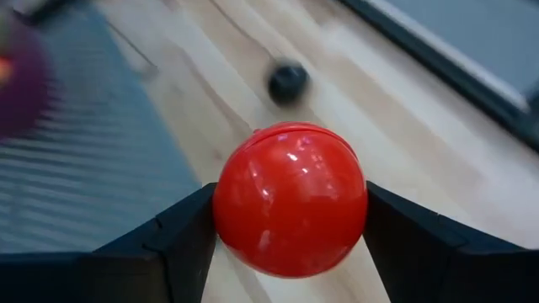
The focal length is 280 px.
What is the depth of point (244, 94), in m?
0.400
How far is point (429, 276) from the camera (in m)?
0.066
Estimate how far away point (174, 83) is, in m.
0.443
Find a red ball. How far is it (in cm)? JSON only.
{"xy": [290, 199], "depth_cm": 8.1}
